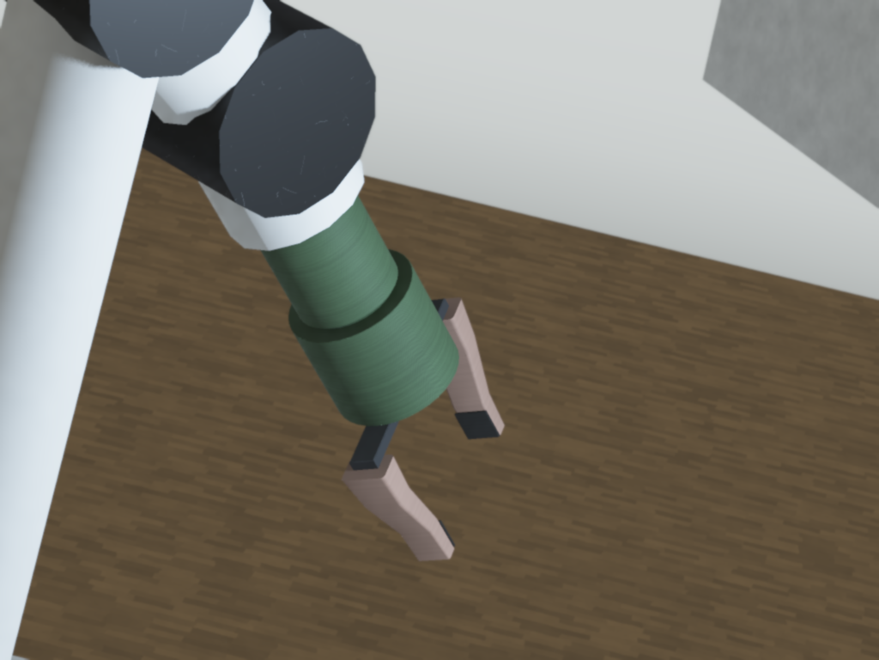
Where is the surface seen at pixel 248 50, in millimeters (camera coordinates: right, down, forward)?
(-83, -122, 1532)

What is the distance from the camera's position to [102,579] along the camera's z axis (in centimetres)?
457.8

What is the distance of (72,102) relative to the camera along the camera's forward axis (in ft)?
4.760

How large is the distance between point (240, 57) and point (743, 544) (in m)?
3.634

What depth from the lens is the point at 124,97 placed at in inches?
57.50

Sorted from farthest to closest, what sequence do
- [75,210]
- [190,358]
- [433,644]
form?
[190,358] → [433,644] → [75,210]

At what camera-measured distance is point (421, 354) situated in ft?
5.492

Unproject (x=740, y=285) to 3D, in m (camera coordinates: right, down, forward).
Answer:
(0.529, -0.078, 6.171)

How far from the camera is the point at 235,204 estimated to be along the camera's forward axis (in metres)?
1.608

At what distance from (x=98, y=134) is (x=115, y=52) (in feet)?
0.150

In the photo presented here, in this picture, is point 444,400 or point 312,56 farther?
point 444,400

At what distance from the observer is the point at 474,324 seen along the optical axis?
5731 millimetres

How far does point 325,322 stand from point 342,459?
135.87 inches

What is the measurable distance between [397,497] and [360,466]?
0.023 m

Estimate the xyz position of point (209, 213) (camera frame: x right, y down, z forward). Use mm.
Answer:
(-393, -198, 5982)

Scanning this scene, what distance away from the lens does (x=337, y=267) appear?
1638 millimetres

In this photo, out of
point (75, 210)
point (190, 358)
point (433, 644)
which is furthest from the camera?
point (190, 358)

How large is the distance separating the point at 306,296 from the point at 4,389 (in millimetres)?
207

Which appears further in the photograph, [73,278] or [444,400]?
[444,400]

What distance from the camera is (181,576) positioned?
15.202 feet

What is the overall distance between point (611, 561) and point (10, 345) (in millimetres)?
3508

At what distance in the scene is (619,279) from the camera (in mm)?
6075

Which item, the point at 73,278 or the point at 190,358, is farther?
the point at 190,358
